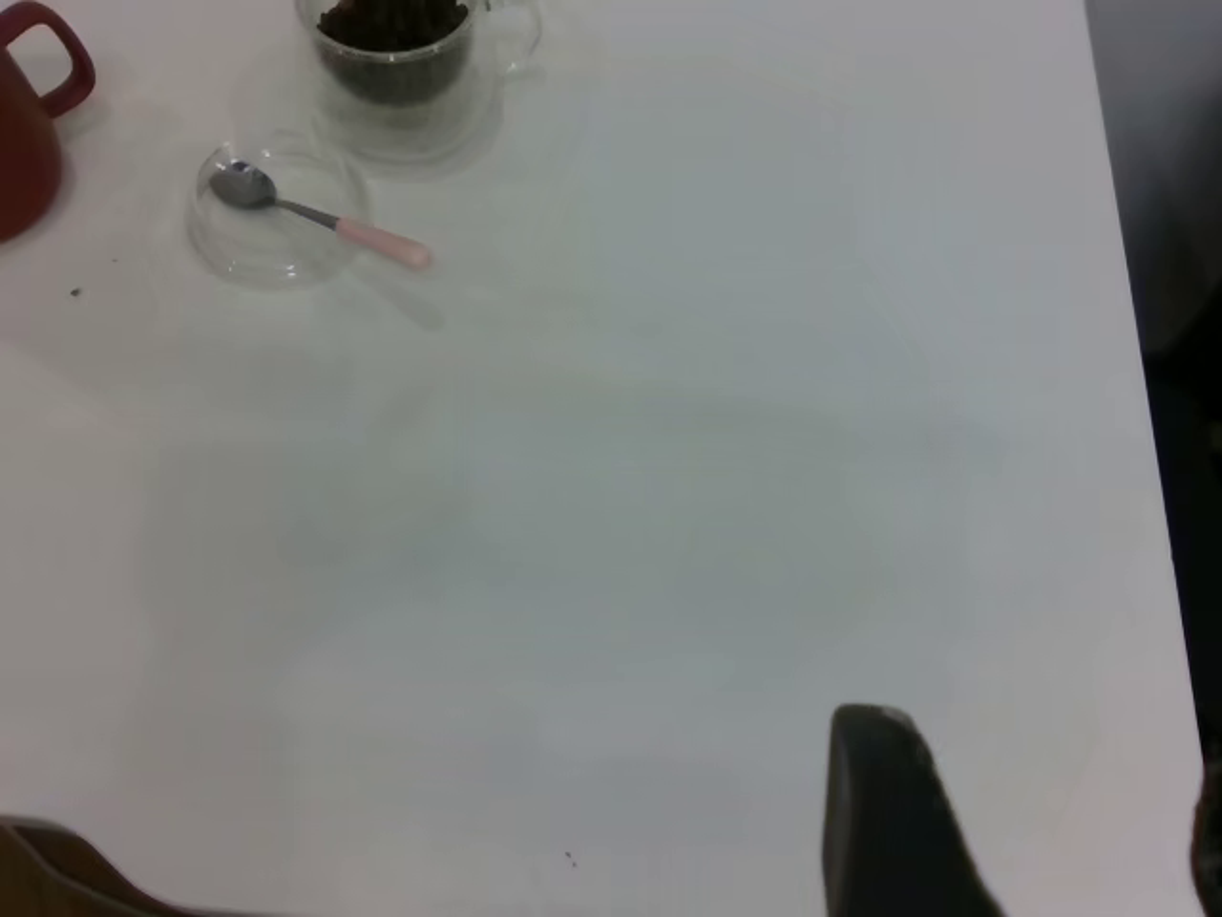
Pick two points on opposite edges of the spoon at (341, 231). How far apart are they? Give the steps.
Actual span ≈ 11.3 cm
Edge pixels: (217, 174), (421, 268)
Span in the image = sqrt((421 - 217)^2 + (268 - 174)^2) = 225 px
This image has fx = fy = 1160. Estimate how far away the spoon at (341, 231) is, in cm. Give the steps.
Distance from the camera = focal length * actual span / span in the image = 1160 * 11.3 / 225 = 58.3 cm
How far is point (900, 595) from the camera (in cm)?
50.0
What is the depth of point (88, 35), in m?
0.626
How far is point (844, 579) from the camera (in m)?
0.502
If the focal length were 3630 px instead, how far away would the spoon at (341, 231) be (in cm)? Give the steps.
Distance from the camera = focal length * actual span / span in the image = 3630 * 11.3 / 225 = 182.3 cm
